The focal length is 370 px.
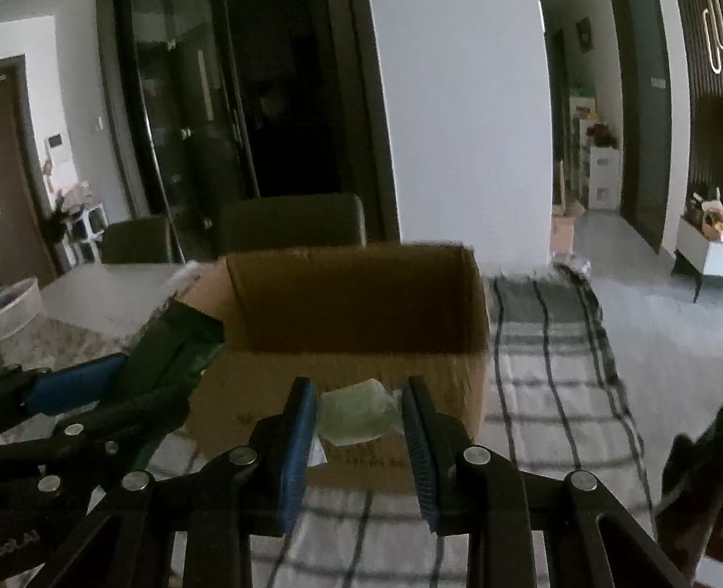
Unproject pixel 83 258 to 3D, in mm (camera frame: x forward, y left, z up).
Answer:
(1877, 1820, 226)

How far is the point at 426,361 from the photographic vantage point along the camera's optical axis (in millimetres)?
179

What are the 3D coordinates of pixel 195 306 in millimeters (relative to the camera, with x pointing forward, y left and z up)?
(293, 143, -11)

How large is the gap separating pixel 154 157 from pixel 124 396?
2062mm

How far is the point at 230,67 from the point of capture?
1.361 meters

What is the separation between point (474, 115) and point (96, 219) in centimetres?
216.5

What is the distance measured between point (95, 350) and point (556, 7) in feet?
15.172

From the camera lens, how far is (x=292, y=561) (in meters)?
0.216

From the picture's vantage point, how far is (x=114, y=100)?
58.95 inches

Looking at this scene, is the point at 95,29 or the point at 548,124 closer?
the point at 548,124

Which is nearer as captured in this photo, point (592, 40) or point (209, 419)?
point (209, 419)

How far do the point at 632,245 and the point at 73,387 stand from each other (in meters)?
2.965

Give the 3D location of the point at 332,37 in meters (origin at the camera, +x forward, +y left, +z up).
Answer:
(1.260, 0.120, 1.075)

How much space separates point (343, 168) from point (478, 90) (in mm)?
698

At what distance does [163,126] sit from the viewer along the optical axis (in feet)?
5.302

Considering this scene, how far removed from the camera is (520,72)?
0.996m

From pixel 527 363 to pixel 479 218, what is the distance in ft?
3.405

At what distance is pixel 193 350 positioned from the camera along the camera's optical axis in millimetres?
134

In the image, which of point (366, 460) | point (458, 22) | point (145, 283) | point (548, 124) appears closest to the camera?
point (366, 460)

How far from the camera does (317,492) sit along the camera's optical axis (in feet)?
0.893

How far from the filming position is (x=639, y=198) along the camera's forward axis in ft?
7.758

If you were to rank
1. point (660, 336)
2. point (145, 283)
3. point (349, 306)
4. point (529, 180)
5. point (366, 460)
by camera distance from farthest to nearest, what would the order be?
1. point (660, 336)
2. point (529, 180)
3. point (145, 283)
4. point (349, 306)
5. point (366, 460)
